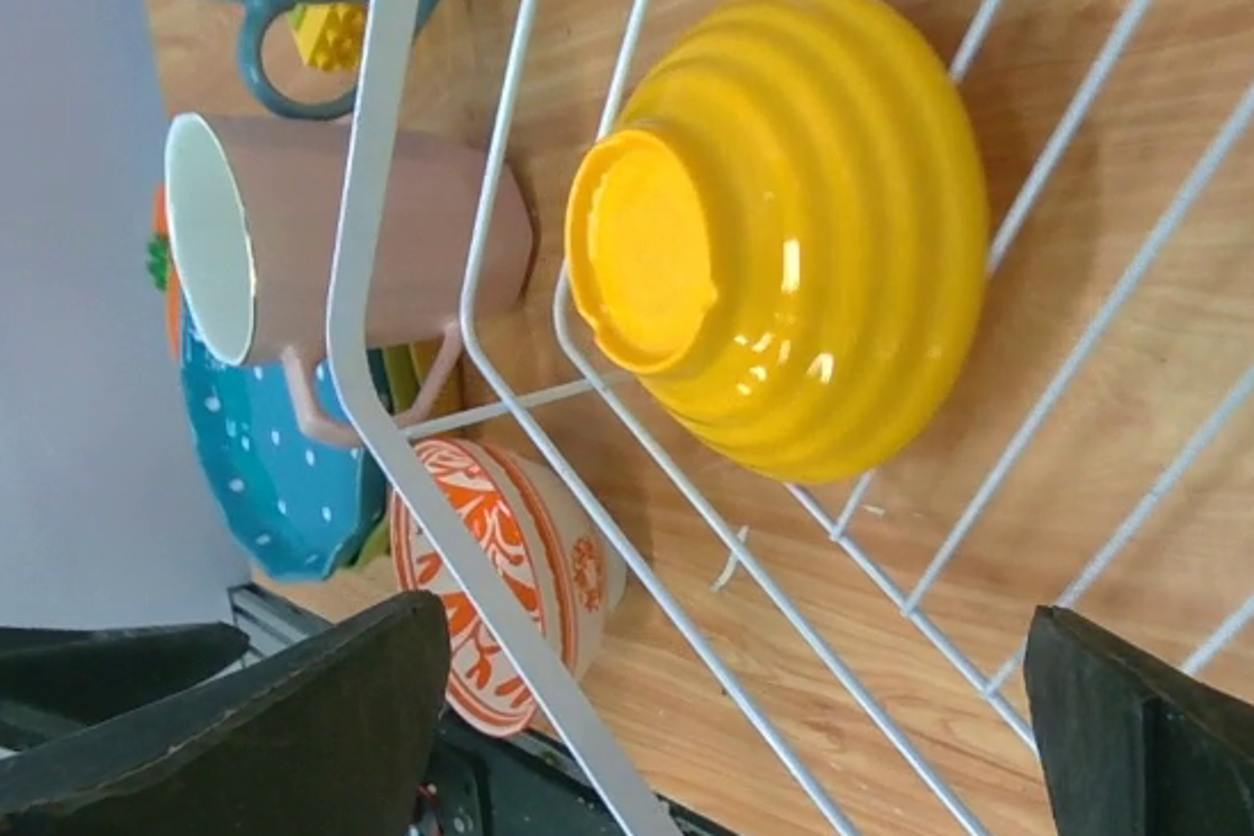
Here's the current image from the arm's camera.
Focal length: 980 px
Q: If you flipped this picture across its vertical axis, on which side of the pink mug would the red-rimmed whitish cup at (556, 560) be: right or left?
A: left
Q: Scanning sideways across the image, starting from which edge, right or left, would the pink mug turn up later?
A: right
